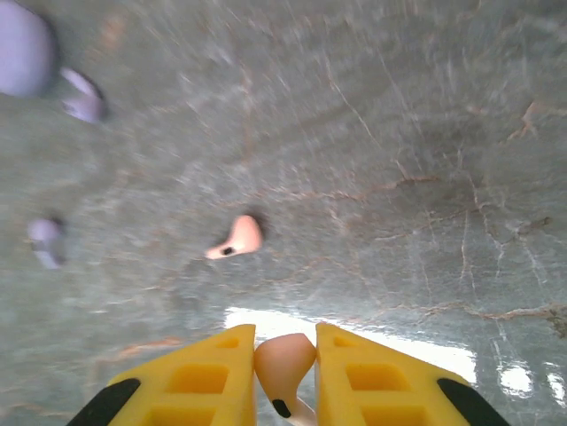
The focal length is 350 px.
From where this photo was taken, how far away is the earbud near [283, 356]? Reply in plain English.
Answer: That's 8.4 centimetres.
What distance separates the point at [437, 197] from the camera? Reply in plain English.
Answer: 13.0 centimetres or so.
Depth to the point at [235, 288], please. Reply in plain English.
Answer: 17.2 centimetres from the camera.
Give me the depth of the point at [426, 237]. Reply in plain English.
Answer: Roughly 13.4 centimetres.
